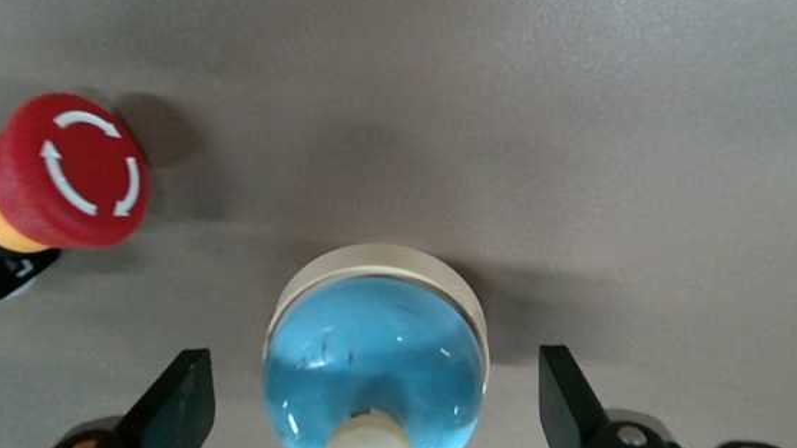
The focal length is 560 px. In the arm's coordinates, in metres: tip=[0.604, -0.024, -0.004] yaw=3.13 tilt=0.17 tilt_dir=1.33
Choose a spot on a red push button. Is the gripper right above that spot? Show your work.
Red push button: at (66, 178)
Where the gripper would land: (375, 356)
Gap right in the image ≈ -0.064 m
Gap up in the image ≈ 0.065 m
Image right, in the arm's axes = (cos(yaw), sin(yaw)) = (cos(3.13), sin(3.13)) = (-1.000, 0.012)
Image up, in the arm's axes = (-sin(yaw), cos(yaw)) = (-0.012, -1.000)
Move = gap right * image right + gap up * image up = -0.064 * (-1.000, 0.012) + 0.065 * (-0.012, -1.000) = (0.063, -0.066) m
Target = tip + move = (0.604, -0.024) + (0.063, -0.066) = (0.667, -0.090) m
Length of the move = sqrt(0.063^2 + (-0.066)^2) = 0.091 m
Lined up (within 0.02 m)? 0.091 >= 0.02, so no
